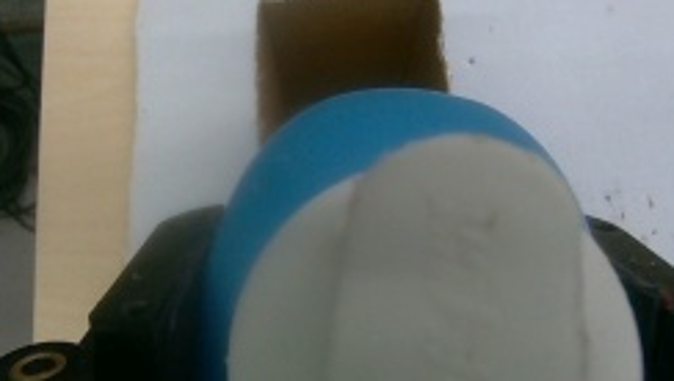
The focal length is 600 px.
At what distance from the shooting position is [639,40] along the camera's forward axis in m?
0.485

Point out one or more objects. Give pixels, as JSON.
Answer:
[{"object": "bottle", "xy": [319, 169]}]

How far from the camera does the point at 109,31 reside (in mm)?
524

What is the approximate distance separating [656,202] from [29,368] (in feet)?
1.566

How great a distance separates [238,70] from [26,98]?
86.0 cm

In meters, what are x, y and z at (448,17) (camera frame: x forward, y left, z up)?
(0.495, -0.091, 0.140)

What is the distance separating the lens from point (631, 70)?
0.480m

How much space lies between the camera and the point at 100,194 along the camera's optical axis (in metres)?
0.494

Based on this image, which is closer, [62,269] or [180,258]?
[180,258]

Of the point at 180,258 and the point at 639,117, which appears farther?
the point at 639,117

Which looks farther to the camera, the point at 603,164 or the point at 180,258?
the point at 603,164

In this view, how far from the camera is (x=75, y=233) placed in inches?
19.25

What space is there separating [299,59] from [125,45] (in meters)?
0.202

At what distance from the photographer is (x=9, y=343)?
111.5 centimetres

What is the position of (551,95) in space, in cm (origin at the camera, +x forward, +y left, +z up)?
(47.8, -16.8, 7.5)

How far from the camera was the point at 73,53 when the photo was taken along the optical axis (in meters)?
0.522

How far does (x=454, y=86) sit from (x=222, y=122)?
0.619 ft

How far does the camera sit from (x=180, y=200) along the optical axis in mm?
477
